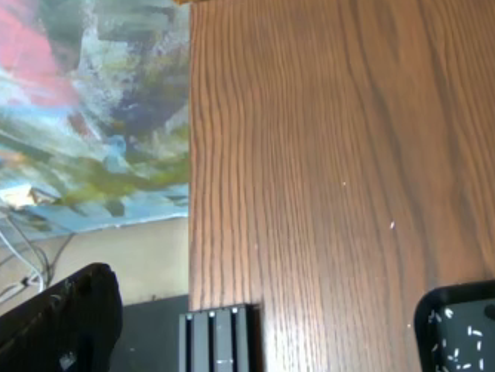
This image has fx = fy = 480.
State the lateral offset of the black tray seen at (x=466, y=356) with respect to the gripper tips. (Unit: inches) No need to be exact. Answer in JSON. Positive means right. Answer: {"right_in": 4}
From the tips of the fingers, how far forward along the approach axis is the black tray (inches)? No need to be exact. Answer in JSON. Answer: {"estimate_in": 7}
